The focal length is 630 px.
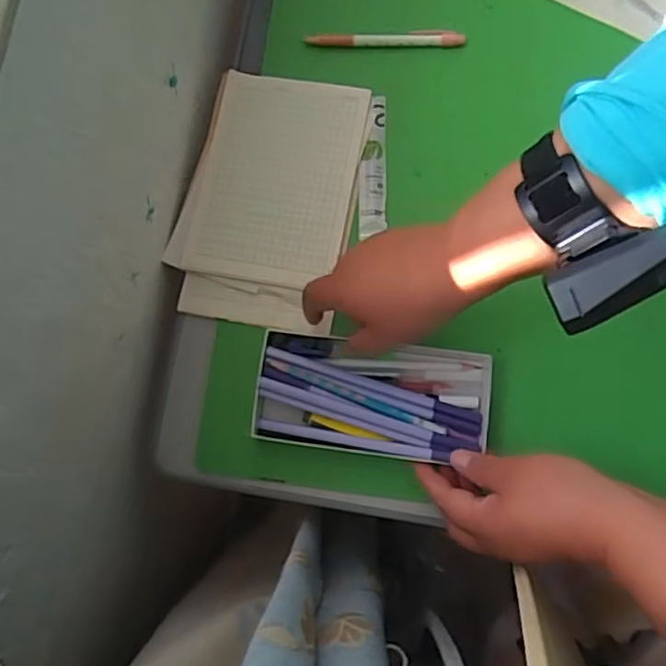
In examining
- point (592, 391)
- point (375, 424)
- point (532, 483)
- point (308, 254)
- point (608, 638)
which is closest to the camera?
point (532, 483)

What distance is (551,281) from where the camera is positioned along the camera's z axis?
34.5 centimetres

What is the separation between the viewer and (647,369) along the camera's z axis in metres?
0.607

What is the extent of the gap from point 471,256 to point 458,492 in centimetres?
17.0

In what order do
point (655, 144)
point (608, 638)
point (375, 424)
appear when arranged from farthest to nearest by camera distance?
1. point (608, 638)
2. point (375, 424)
3. point (655, 144)

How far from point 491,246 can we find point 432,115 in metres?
0.247

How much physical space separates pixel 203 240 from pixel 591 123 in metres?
0.321

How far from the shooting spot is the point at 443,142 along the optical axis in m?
0.559

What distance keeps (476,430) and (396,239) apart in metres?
0.164

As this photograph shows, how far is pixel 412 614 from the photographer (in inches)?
33.25

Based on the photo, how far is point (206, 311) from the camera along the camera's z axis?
0.533 m

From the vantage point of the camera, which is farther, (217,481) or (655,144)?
(217,481)

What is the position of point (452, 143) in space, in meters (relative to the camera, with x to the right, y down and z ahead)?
(0.106, -0.168, 0.559)

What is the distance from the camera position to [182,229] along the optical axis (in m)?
0.540

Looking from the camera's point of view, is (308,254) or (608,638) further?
(608,638)

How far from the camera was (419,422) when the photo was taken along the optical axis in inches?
19.15

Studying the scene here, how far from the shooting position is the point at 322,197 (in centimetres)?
54.8

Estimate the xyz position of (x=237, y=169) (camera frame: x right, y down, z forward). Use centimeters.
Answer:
(-8.3, -14.3, 55.1)

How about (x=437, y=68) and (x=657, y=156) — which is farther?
(x=437, y=68)

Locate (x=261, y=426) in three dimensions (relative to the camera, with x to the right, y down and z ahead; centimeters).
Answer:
(-5.6, 7.3, 49.5)

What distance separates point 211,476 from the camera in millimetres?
507

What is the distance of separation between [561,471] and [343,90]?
37.5 centimetres

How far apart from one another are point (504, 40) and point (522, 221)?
31.5 cm
